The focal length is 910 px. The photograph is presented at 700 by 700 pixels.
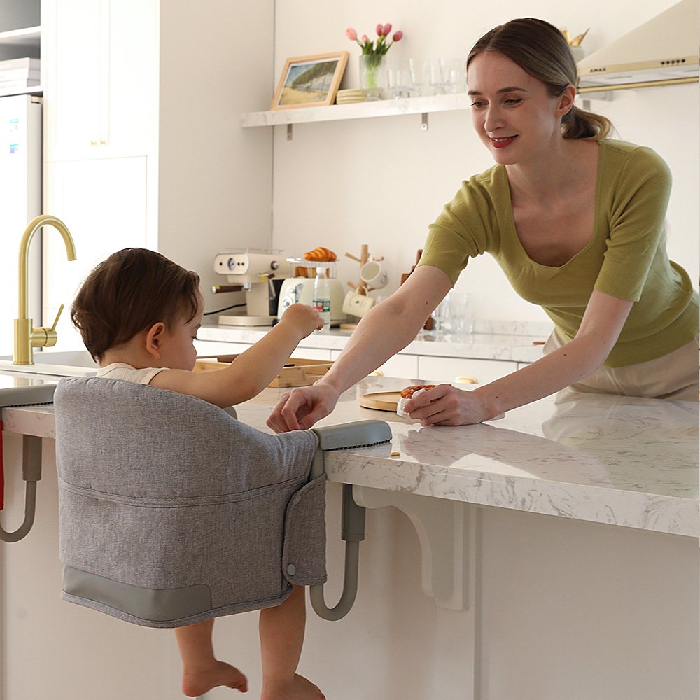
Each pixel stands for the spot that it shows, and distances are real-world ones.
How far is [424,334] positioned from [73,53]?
7.03 feet

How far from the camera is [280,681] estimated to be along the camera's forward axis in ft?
4.06

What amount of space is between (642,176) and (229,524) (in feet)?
3.00

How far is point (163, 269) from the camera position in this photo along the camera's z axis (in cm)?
135

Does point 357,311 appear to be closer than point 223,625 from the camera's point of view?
No

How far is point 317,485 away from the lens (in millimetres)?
1207

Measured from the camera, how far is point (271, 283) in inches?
165

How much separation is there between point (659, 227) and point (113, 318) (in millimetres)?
907

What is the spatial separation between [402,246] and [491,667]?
2.98 meters

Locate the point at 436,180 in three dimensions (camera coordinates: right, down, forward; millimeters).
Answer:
(388, -758, 4094)

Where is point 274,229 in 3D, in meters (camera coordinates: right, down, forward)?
(-0.38, -0.61, 4.63)

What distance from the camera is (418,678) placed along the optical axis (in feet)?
4.71

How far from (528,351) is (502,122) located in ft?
5.48

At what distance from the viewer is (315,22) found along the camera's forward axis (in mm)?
4406

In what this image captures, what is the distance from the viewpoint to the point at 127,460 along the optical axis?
1.15m

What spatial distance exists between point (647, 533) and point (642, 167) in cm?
64

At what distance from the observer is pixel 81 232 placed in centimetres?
424

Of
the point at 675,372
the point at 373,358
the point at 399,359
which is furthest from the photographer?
the point at 399,359

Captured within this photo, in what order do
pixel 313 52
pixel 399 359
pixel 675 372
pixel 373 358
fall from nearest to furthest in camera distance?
pixel 373 358 < pixel 675 372 < pixel 399 359 < pixel 313 52

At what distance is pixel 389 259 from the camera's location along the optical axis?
13.9 ft

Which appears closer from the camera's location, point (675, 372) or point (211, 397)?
point (211, 397)

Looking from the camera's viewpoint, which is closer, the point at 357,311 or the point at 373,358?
the point at 373,358

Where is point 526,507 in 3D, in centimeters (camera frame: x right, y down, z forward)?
(20, 18, 104)
